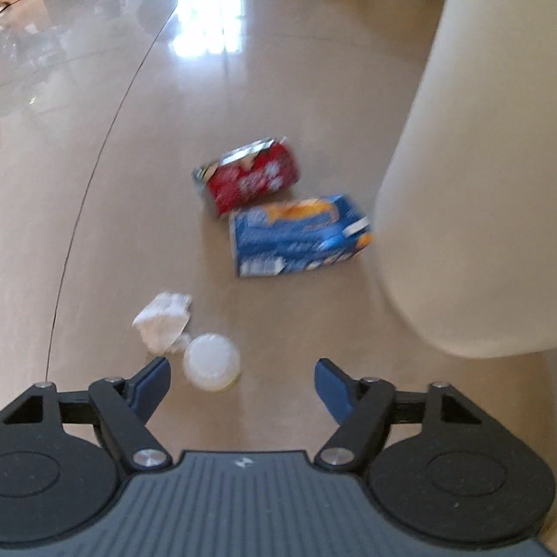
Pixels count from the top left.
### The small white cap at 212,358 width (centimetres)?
About 4.4cm

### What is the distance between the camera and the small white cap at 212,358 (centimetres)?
About 24.1cm

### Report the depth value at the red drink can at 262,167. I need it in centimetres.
About 25.3cm

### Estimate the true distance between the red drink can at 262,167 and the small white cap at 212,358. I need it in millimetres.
About 159mm

